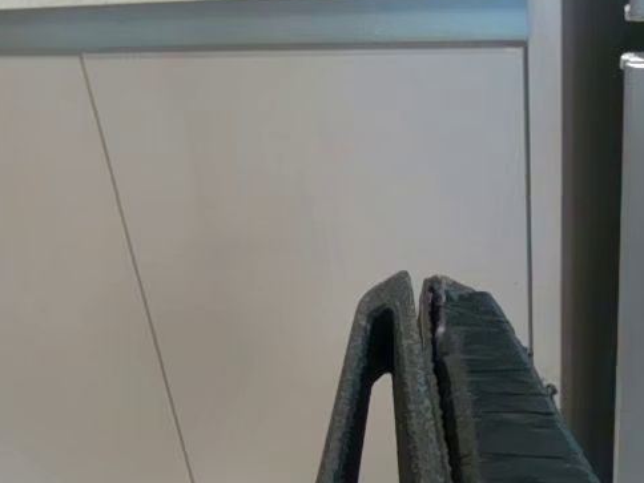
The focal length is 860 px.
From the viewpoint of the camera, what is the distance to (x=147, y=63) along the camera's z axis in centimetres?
57.0

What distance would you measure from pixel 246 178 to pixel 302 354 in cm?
13.5

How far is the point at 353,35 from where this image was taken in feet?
1.631

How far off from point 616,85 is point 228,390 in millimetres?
371

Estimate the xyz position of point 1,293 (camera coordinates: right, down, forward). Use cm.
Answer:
(-27.5, 4.6, 74.8)

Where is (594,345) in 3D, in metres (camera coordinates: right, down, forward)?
(0.165, 0.063, 0.509)

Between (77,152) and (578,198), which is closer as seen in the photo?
(578,198)

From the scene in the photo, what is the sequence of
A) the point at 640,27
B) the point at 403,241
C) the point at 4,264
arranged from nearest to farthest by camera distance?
the point at 640,27 → the point at 403,241 → the point at 4,264

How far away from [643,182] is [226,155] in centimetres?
28.6

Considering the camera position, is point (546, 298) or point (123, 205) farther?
point (123, 205)

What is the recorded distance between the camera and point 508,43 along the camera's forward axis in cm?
46.1

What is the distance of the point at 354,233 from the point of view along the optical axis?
0.550 meters

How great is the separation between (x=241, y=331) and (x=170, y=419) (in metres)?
0.138

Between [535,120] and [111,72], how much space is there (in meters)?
0.284

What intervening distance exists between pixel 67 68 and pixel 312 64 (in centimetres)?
19.0

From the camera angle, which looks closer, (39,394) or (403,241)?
(403,241)

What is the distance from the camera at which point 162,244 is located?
636 millimetres

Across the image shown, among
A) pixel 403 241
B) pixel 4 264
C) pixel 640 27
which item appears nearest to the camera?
pixel 640 27

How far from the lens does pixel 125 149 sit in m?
0.612

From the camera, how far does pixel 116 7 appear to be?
0.562 metres

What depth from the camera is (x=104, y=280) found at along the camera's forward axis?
684 mm

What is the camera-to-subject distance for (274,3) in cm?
50.9

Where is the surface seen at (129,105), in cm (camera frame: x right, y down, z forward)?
(-12.8, -8.9, 59.3)
